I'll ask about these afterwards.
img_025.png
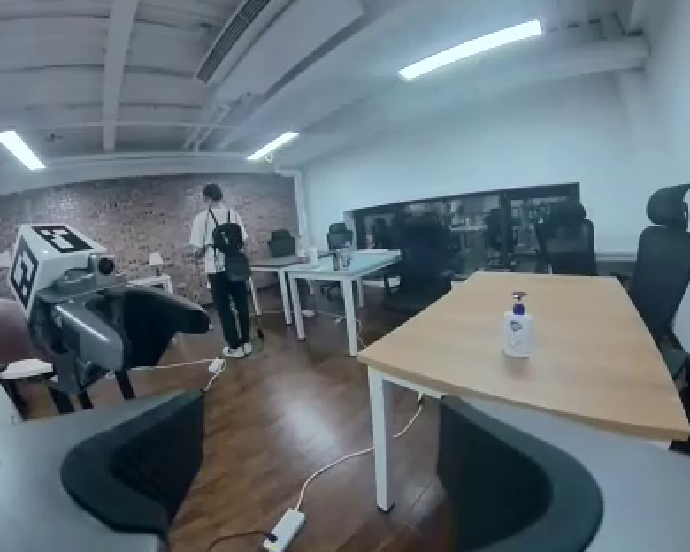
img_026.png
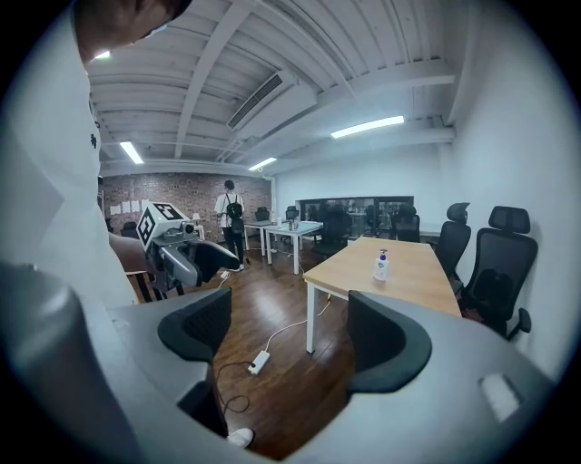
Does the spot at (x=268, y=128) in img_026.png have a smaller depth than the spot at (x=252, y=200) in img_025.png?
yes
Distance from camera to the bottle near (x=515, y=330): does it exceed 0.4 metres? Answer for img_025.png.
yes
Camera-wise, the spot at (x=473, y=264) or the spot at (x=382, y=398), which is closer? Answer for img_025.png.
the spot at (x=382, y=398)
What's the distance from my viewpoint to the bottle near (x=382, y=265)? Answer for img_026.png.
about 0.59 metres
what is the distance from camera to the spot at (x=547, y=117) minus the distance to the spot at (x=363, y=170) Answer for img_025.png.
about -1.64 metres
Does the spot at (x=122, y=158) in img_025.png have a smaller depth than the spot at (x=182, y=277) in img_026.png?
no
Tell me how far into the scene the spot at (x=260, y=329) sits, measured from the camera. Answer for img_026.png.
about 1.07 metres
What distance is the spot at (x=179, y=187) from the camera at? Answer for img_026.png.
about 2.83 metres
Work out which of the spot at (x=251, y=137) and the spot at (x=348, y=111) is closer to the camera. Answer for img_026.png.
the spot at (x=348, y=111)
